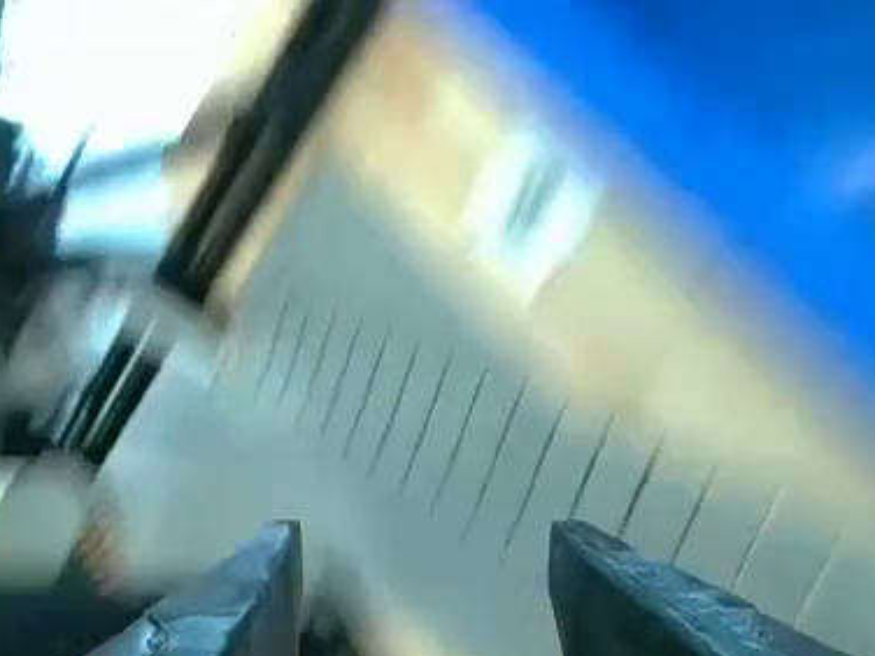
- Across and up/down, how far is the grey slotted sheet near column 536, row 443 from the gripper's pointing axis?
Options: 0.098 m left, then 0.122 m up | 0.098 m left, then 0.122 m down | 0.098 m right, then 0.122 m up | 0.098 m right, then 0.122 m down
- 0.098 m right, then 0.122 m down
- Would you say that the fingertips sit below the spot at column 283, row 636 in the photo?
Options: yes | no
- no
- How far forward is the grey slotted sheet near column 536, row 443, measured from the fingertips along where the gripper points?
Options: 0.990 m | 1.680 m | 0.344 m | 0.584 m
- 0.344 m
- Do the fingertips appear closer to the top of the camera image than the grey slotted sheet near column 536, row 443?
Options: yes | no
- no
